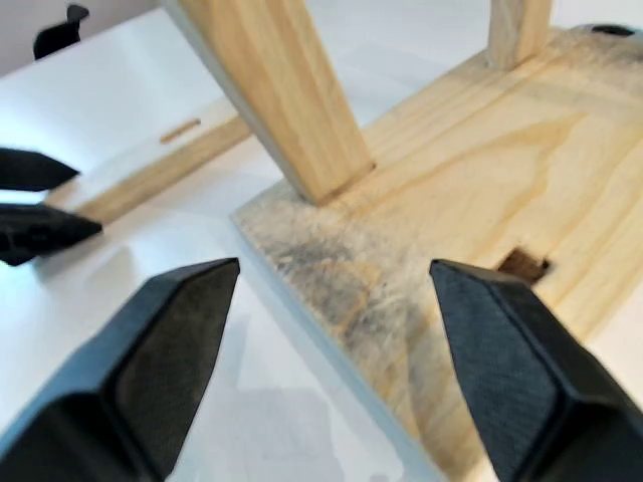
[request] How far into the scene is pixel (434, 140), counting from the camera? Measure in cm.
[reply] 16 cm.
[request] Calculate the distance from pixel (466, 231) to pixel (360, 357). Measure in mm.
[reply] 68 mm.
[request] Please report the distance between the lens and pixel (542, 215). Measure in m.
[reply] 0.12 m.
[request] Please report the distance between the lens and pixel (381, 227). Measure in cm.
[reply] 14 cm.
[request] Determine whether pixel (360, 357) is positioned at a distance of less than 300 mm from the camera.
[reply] Yep.
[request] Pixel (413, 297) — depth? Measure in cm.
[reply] 11 cm.
